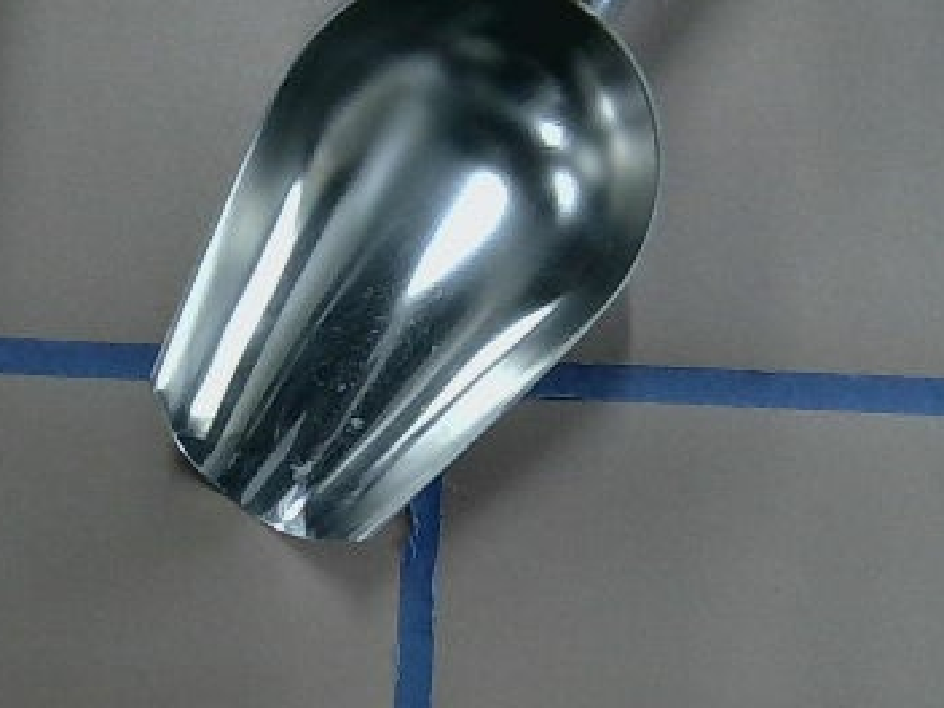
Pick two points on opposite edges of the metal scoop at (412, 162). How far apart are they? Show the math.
Actual size ≈ 9.8 cm
Opposite edges: (275, 94), (632, 272)
Size in the image = sqrt((632 - 275)^2 + (272 - 94)^2) = 399 px
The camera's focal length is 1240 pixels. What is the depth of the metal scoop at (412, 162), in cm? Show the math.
Distance from the camera = focal length * actual size / size in the image = 1240 * 9.8 / 399 = 30.5 cm
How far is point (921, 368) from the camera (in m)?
0.335
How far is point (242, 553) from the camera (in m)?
0.338
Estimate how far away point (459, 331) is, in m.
0.316
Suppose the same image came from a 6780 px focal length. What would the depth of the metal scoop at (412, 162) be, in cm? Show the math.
Distance from the camera = focal length * actual size / size in the image = 6780 * 9.8 / 399 = 166.5 cm
